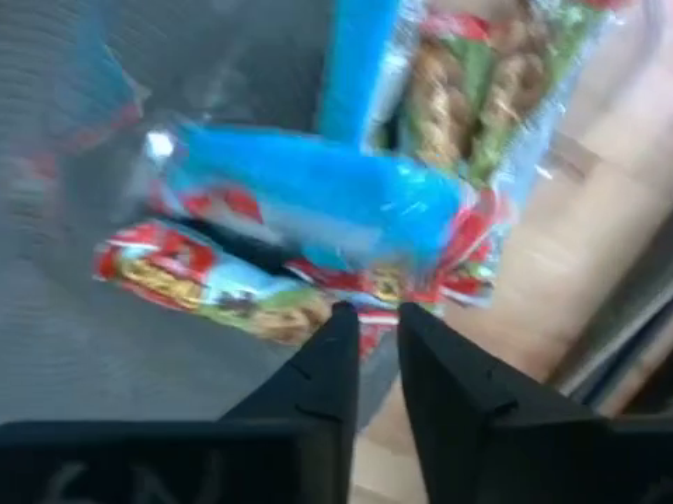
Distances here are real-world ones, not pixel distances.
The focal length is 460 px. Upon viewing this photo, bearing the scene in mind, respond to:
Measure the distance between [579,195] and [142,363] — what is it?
0.741ft

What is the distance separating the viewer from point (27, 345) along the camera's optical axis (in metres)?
0.22

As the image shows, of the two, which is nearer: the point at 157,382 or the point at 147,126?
the point at 147,126

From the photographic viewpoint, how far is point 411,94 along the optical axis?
0.17 meters

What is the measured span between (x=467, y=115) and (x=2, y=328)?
233mm

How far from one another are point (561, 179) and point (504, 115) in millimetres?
55

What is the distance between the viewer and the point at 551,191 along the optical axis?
0.21m

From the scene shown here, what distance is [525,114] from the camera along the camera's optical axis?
0.17 metres

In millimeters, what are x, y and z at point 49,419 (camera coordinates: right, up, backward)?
(-149, -87, -238)

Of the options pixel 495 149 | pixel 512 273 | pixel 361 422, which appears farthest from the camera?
pixel 361 422

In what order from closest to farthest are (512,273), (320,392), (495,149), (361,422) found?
1. (320,392)
2. (495,149)
3. (512,273)
4. (361,422)

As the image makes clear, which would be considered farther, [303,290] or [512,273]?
[512,273]

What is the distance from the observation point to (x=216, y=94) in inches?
7.41

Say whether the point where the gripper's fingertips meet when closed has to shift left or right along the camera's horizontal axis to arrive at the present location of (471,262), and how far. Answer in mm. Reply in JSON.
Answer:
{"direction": "right", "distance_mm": 44}

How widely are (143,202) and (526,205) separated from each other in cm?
17.2

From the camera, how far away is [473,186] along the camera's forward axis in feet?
0.58

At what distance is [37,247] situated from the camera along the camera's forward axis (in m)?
0.21

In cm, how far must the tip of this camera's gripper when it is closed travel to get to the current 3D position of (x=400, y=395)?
14.9

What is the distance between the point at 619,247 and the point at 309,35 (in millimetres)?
174

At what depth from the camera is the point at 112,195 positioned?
201 mm

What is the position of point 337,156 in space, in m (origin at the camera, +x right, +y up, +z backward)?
(0.000, 0.032, -0.152)

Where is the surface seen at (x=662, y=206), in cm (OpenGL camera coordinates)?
(15.5, 2.2, -21.3)

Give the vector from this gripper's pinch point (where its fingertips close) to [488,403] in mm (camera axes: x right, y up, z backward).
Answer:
(8, -2, 48)

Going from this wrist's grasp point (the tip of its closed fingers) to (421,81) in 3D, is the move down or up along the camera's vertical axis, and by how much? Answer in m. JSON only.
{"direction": "up", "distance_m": 0.082}

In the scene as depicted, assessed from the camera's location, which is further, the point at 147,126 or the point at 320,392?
the point at 147,126

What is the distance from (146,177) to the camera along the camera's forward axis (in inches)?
7.81
